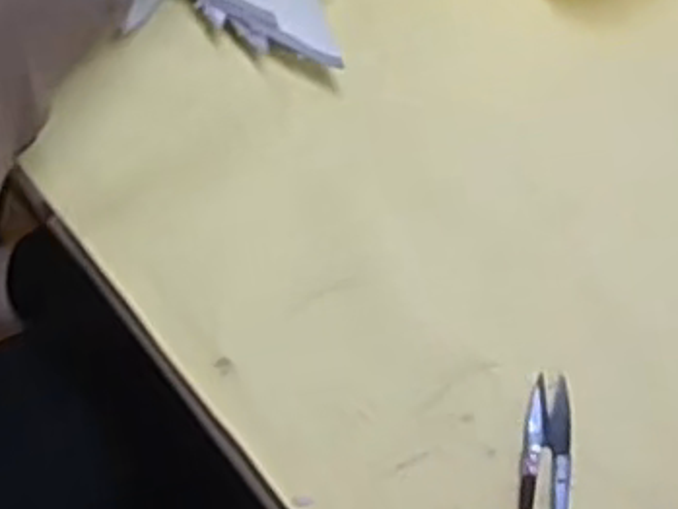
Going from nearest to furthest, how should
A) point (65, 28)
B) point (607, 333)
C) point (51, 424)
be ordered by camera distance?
point (65, 28) < point (607, 333) < point (51, 424)

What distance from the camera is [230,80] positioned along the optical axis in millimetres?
511

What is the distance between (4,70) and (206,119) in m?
0.10

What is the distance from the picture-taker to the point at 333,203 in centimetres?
50.1

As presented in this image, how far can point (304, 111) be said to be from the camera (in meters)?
0.51

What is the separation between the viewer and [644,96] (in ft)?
1.68

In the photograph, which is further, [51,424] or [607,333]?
[51,424]

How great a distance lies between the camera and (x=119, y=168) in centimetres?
49.0

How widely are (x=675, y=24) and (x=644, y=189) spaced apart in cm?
8.3

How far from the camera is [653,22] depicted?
523 mm

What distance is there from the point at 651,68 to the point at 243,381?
233 mm

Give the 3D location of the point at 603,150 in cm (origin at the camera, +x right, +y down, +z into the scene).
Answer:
(11.8, -4.6, 50.6)

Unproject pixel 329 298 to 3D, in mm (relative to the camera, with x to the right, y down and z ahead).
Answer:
(-4, 19, 490)

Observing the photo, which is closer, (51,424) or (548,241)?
(548,241)

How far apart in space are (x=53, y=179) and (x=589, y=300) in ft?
0.79

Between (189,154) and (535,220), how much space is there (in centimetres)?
15.7

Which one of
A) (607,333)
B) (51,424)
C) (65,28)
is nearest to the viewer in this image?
(65,28)

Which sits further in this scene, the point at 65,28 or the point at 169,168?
the point at 169,168

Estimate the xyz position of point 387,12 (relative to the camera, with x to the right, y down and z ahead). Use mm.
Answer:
(22, -113, 527)

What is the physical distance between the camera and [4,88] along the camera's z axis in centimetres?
42.9

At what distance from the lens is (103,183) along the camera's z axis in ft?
1.60

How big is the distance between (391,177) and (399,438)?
11.7 centimetres

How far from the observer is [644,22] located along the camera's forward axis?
0.52 meters
